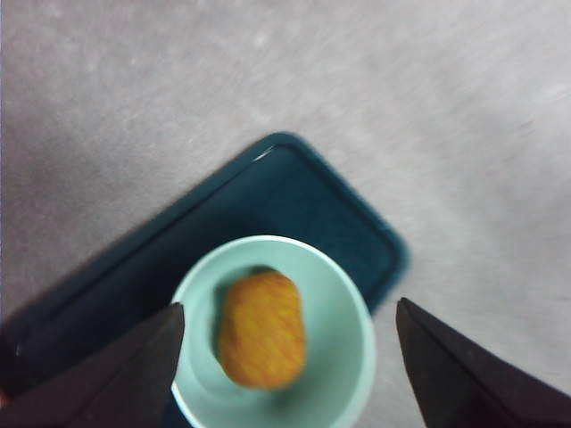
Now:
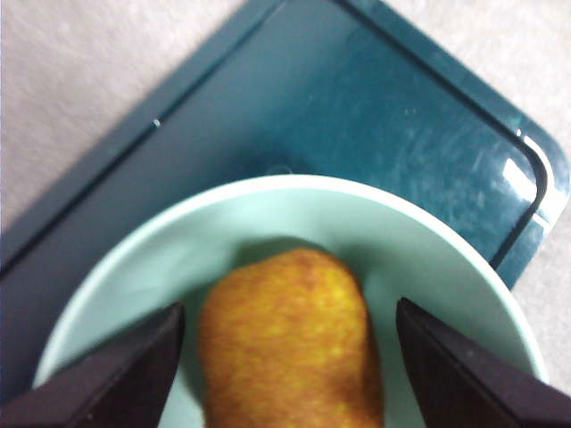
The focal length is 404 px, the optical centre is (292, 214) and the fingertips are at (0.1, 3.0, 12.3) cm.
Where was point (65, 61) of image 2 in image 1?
[152, 163]
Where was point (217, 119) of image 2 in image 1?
[232, 204]
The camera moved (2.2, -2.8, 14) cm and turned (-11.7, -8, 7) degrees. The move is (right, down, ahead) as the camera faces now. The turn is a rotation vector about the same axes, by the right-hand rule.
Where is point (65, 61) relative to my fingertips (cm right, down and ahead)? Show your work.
Match in image 1: (152, 163)
Lens distortion: small
With the camera's turn undone = (152, 163) rotated by (11.7, 8, -7) degrees = (198, 94)
Parallax in x = 198 - 65 = 133 px
Pixels from centre = 198 - 292 = -94 px
Depth = (focal length * move right - pixels from centre * move ahead) / parallax = (404 * 2.2 - (-94) * 14) / 133 = (888.8 - (-1316)) / 133 = 2204.8 / 133 = 16.6 cm
Right of the camera = (x - centre x) * depth / focal length = (65 - 292) * 16.6 / 404 = -9.3 cm
Down from the camera = (y - centre y) * depth / focal length = (61 - 214) * 16.6 / 404 = -6.3 cm
From the fingertips = (right, down, depth) - fingertips = (-9.3, -6.3, 16.6) - (0.1, 3.0, 12.3) = (-9.4, -9.3, 4.3) cm
Between the fingers? no
